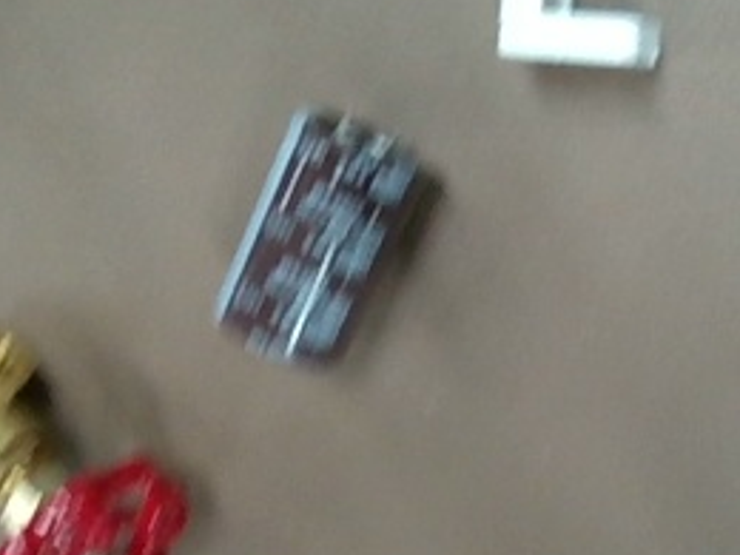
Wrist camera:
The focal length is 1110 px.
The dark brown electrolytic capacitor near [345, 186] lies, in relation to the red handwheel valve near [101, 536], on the right side of it in the image.
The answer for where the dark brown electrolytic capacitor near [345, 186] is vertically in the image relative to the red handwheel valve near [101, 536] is up.
